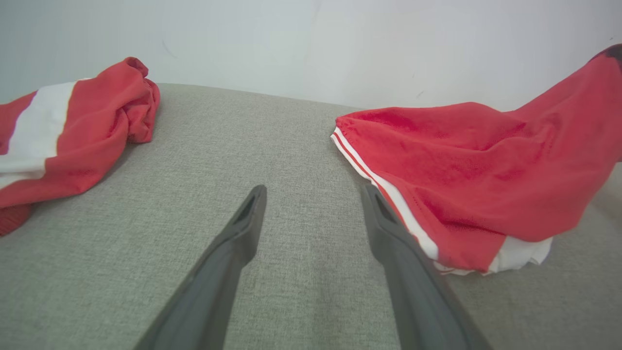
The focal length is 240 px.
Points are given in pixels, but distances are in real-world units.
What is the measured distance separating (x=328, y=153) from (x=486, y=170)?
0.491ft

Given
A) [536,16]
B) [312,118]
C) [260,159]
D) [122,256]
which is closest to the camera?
[122,256]

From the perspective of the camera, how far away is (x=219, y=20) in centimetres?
48.9

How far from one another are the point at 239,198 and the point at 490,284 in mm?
204

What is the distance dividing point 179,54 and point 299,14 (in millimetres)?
290

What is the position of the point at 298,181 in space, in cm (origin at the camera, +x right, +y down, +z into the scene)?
(-1.2, -0.4, 22.1)

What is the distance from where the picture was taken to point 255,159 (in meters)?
0.239

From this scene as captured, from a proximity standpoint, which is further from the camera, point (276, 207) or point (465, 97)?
point (465, 97)

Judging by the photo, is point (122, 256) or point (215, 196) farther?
point (215, 196)

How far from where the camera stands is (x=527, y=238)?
149 mm

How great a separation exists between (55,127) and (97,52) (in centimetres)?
51.2

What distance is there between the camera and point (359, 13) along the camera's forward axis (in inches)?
18.75

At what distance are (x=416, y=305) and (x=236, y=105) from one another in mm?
350

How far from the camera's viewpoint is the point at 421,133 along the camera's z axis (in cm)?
25.3

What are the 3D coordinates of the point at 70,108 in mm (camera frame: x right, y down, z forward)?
(-226, -73, 207)

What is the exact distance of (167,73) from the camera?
0.551 metres

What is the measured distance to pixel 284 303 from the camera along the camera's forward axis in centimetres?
14.4

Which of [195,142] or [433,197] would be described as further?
[195,142]

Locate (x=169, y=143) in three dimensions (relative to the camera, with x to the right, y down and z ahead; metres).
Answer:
(-0.149, -0.045, 0.244)

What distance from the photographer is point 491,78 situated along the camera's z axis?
538 millimetres

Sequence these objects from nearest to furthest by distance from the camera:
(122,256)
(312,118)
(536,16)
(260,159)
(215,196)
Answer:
(122,256) → (215,196) → (260,159) → (312,118) → (536,16)

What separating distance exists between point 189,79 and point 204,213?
20.20 inches

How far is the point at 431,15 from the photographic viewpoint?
1.546 ft
